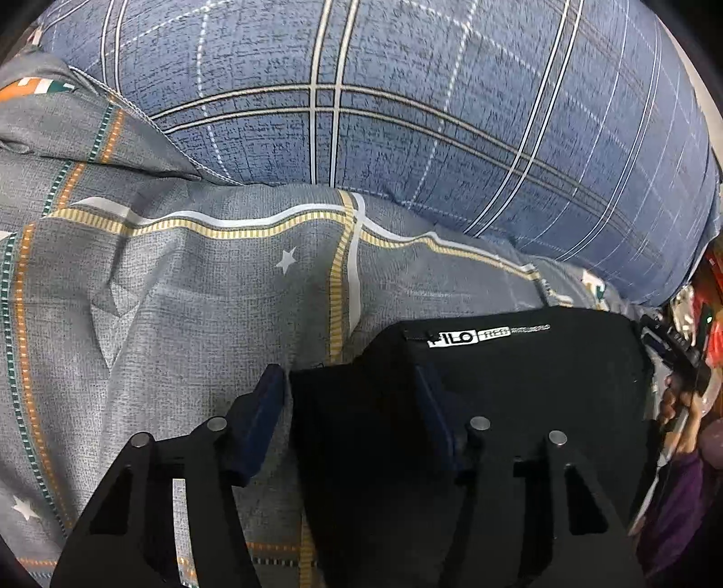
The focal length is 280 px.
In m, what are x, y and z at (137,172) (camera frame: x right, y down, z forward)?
(-0.134, -0.079, 0.126)

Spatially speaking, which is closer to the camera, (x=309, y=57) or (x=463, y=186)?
(x=309, y=57)

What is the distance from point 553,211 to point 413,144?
15.8 cm

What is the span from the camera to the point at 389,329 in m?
0.15

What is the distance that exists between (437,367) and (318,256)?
88 mm

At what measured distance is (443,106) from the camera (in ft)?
0.46

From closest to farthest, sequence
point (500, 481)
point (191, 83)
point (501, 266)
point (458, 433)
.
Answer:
1. point (500, 481)
2. point (458, 433)
3. point (191, 83)
4. point (501, 266)

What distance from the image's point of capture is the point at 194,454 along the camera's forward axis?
60 millimetres

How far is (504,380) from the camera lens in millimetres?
144

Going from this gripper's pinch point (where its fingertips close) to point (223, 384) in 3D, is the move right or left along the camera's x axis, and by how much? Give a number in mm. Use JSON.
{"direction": "left", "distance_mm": 55}

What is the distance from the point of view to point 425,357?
140mm

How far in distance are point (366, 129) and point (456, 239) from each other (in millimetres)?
118

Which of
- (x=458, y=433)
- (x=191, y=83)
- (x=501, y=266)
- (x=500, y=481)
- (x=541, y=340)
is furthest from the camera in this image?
(x=501, y=266)

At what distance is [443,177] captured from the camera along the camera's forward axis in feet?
0.61

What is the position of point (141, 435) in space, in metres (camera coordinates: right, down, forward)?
(-0.066, 0.044, 0.062)

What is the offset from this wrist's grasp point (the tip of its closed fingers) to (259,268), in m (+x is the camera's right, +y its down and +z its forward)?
(-0.046, -0.049, 0.011)

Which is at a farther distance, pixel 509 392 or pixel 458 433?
pixel 509 392

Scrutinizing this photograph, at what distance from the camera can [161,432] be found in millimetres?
94

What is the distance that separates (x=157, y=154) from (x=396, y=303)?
0.18m

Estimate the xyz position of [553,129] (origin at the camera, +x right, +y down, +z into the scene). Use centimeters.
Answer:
(15.9, -12.9, 14.1)

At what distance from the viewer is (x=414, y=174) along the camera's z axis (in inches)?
7.25

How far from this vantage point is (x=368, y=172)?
18.3 cm

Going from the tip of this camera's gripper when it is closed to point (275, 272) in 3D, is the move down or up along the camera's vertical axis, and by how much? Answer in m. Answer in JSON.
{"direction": "up", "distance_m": 0.047}

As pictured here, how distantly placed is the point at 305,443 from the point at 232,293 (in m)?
0.08

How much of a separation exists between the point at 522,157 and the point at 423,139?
0.08 m

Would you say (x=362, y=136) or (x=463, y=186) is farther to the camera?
(x=463, y=186)

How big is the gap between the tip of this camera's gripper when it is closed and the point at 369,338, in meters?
0.02
